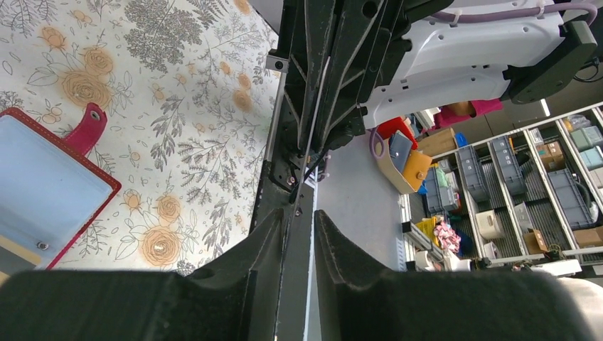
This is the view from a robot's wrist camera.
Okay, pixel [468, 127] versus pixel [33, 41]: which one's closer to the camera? pixel [33, 41]
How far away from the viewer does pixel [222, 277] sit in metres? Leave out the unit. 0.066
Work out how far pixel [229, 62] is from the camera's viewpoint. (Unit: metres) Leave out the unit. 0.487
